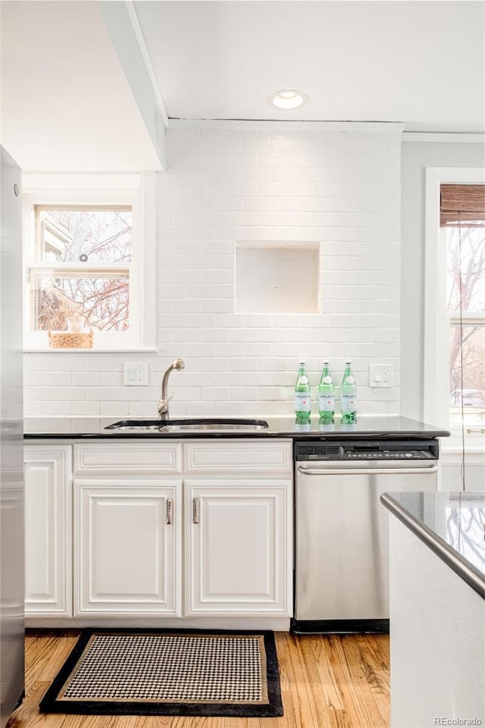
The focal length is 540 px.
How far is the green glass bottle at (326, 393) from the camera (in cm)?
285.9
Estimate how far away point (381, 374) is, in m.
3.049
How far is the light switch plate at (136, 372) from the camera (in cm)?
298.6
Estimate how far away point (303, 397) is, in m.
2.828
